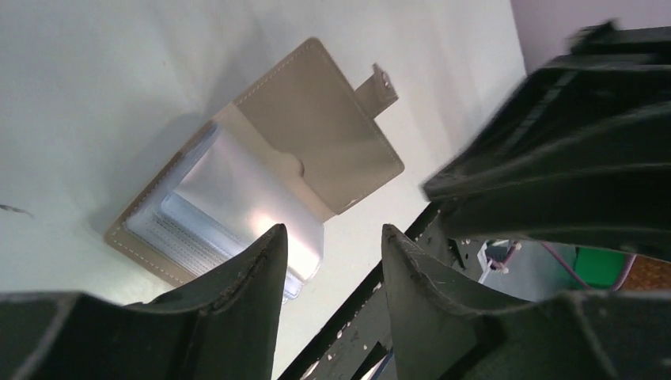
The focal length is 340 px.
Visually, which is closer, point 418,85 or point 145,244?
point 145,244

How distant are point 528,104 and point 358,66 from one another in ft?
0.499

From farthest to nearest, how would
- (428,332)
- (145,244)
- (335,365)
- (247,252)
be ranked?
(335,365) > (145,244) > (247,252) > (428,332)

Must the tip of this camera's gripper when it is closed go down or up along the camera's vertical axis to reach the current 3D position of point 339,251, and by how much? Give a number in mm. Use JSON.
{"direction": "down", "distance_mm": 29}

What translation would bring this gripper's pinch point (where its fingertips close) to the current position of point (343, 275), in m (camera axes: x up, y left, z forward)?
(-0.048, -0.006, 0.117)

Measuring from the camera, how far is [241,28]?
0.693ft

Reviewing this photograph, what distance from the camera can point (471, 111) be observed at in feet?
1.351

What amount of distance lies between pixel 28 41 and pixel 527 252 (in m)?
0.586

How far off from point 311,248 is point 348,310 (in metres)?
0.093

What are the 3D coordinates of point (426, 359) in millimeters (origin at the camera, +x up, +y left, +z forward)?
(-37, -20, 75)

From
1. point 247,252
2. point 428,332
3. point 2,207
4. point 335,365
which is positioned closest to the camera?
point 428,332

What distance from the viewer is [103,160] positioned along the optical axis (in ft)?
0.533

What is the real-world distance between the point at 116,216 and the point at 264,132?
0.088 meters

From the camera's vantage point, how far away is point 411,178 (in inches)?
12.95

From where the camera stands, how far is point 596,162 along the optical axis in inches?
4.70

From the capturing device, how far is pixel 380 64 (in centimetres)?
30.1

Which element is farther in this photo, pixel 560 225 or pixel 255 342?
pixel 560 225

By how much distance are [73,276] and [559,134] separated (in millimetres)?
224

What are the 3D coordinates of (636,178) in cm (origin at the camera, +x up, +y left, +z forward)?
(0.5, -11.7, 13.2)

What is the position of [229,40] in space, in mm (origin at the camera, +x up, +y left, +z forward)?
(92, 65, 206)

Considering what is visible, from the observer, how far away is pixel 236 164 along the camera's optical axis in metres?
0.185

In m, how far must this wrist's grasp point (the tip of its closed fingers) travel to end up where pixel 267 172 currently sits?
0.073

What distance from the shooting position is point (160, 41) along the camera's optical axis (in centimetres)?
18.0

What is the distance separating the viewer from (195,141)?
191 millimetres

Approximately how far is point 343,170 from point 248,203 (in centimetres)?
6.8

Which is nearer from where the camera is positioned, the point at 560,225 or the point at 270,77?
the point at 560,225

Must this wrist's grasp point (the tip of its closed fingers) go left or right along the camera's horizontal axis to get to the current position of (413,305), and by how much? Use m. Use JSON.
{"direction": "right", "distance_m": 0.021}
